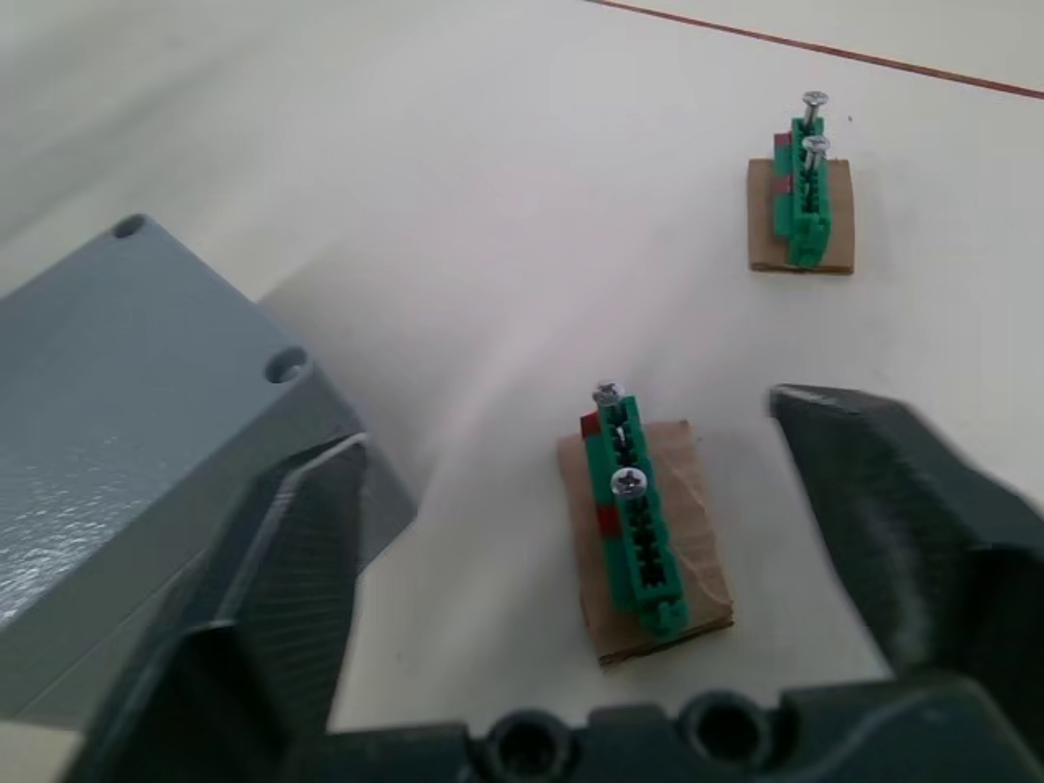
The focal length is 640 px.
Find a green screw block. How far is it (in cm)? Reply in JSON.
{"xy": [637, 537], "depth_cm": 11.9}
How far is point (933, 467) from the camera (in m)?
0.070
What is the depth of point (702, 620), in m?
0.118
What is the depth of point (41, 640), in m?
0.091
